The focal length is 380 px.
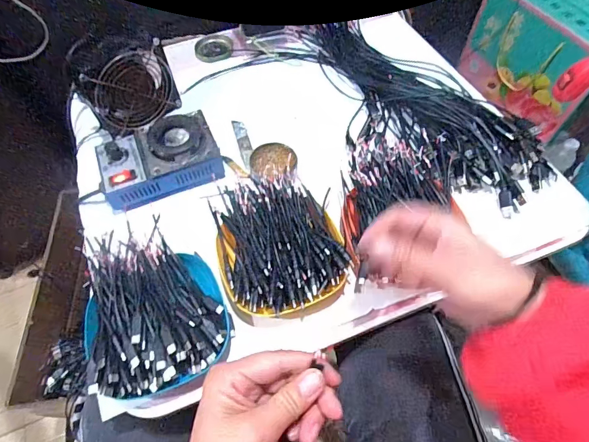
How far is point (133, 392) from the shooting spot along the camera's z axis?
352 millimetres

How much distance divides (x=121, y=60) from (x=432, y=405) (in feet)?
1.866

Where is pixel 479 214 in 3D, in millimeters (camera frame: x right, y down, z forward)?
(234, -8, 487)

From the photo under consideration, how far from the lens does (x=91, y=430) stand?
0.429 meters

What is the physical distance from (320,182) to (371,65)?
0.248m

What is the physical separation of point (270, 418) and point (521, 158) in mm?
450

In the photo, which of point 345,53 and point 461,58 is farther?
point 461,58

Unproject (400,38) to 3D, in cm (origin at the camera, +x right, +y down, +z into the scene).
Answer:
(18.3, -31.5, 66.6)

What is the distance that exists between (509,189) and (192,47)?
0.547 m

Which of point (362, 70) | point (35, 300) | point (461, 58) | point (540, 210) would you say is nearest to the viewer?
point (540, 210)

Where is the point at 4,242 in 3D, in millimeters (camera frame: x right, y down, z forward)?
(-756, 56, 1002)

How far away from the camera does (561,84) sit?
0.436m

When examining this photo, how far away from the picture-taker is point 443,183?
462 mm

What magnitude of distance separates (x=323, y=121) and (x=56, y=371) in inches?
25.91

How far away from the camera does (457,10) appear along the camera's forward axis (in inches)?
36.91

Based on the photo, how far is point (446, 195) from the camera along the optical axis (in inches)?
17.76

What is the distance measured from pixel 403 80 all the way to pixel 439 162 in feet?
0.574

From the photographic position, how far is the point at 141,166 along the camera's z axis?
1.602ft

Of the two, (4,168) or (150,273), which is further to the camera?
(4,168)

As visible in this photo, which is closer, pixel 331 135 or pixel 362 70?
pixel 331 135

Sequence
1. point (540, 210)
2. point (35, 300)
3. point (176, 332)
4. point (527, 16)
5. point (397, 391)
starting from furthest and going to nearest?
point (527, 16)
point (35, 300)
point (540, 210)
point (397, 391)
point (176, 332)

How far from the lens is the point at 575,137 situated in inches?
34.99

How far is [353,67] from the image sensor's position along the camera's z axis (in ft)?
2.024
